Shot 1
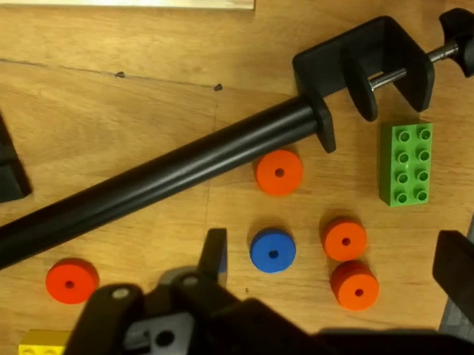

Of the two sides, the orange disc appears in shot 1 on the right.
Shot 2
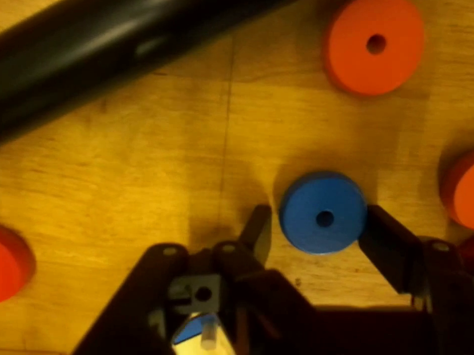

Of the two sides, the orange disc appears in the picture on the right.
